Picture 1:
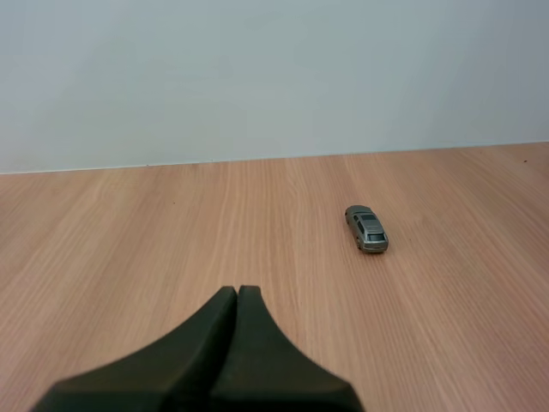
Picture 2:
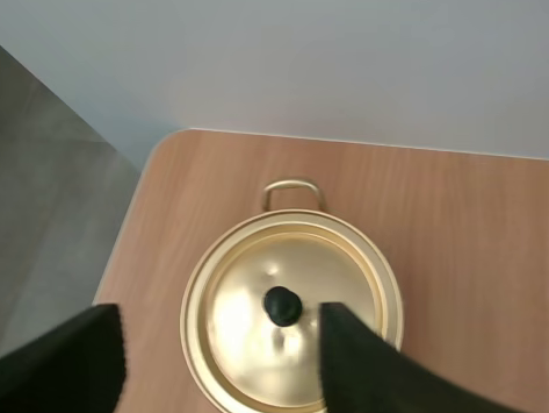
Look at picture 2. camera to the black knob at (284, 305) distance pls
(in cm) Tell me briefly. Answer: Roughly 32.3 centimeters from the viewpoint.
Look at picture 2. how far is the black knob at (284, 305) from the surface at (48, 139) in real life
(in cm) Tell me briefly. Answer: It comes to 160.0 centimeters.
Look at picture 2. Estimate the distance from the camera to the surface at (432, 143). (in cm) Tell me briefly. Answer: I'd estimate 45.0 centimeters.
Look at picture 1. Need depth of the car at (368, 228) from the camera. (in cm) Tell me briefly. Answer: Maybe 31.3 centimeters.
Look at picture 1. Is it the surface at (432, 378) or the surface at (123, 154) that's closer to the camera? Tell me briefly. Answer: The surface at (432, 378).
